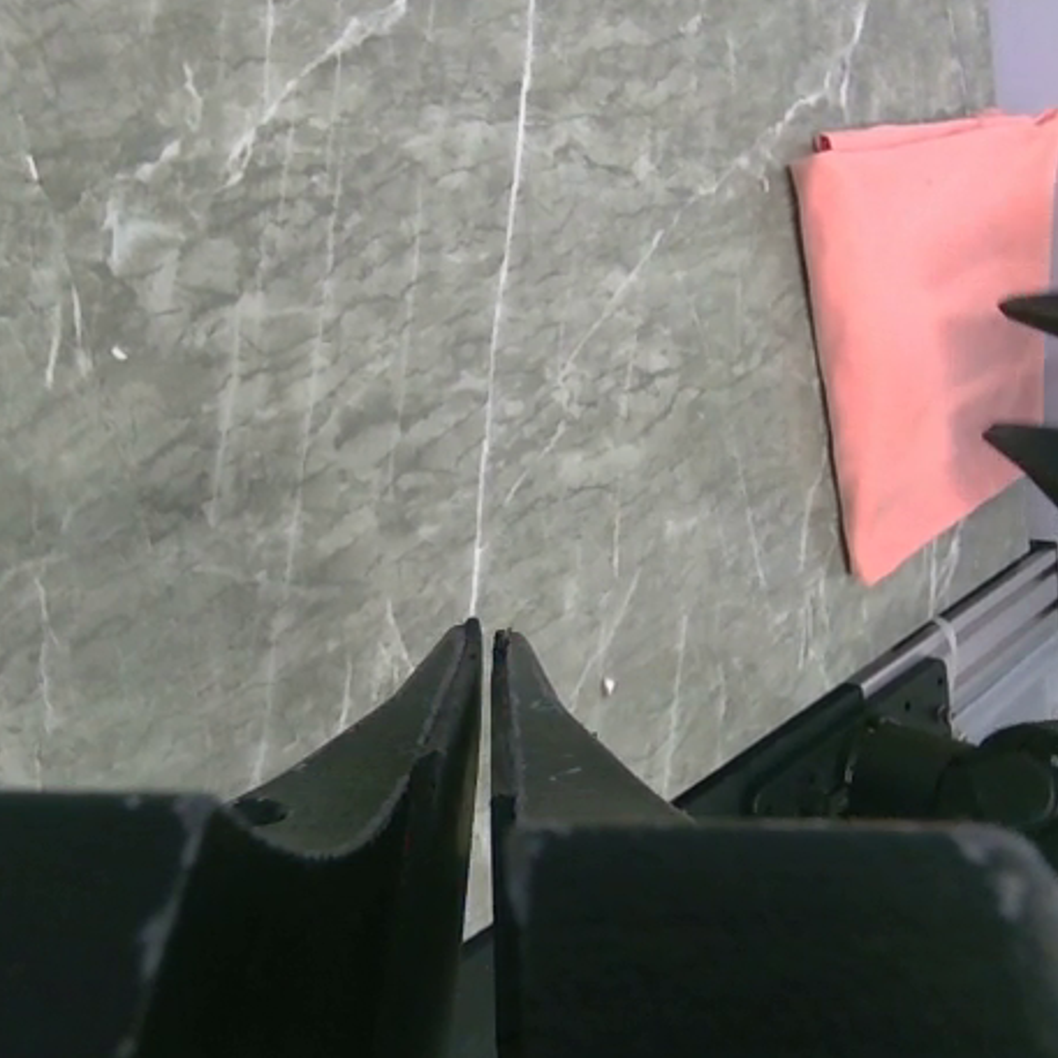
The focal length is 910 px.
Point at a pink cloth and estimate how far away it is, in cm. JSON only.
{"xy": [924, 216], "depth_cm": 49.2}
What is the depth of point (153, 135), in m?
0.277
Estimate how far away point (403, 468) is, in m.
0.340
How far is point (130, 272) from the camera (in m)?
0.276
